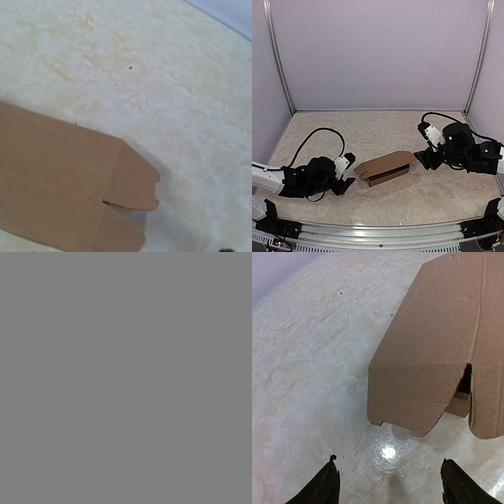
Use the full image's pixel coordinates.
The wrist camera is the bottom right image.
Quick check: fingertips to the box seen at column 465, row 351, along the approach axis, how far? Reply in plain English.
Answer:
Looking down the gripper's axis, the fingertips are behind the box seen at column 465, row 351 by 3.8 centimetres.
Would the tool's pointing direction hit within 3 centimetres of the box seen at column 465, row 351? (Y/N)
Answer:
N.
